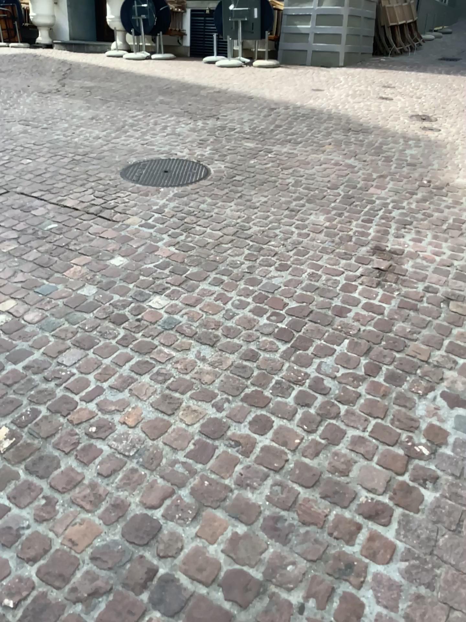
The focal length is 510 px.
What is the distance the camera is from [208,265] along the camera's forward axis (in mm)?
2852

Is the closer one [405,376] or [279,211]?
[405,376]

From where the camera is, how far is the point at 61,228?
128 inches

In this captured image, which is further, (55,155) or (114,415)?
(55,155)

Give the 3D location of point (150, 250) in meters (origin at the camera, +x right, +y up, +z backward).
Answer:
(-0.48, 0.31, -2.98)

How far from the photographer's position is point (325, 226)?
3.32m

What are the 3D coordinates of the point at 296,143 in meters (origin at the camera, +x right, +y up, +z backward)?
(0.62, 1.56, -4.94)

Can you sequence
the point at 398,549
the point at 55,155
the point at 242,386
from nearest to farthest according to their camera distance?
the point at 398,549
the point at 242,386
the point at 55,155

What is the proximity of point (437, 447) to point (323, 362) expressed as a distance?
567mm

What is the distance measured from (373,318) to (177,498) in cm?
132

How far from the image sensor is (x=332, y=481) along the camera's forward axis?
65.6 inches

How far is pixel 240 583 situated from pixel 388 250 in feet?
7.18

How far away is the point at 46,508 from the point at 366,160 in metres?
3.94

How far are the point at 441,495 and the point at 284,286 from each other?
1.32 metres

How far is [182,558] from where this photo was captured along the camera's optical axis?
4.69 ft

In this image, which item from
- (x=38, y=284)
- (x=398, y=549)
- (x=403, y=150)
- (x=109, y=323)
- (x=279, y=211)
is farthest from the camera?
(x=403, y=150)

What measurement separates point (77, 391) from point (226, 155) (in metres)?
3.07

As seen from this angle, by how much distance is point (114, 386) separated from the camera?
2.02 m

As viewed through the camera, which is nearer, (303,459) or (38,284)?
(303,459)

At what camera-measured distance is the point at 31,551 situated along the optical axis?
4.72 ft

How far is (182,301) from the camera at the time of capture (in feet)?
8.32

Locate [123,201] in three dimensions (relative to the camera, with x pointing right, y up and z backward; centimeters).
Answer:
(-76, 72, -359)

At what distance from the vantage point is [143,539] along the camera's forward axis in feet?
4.85
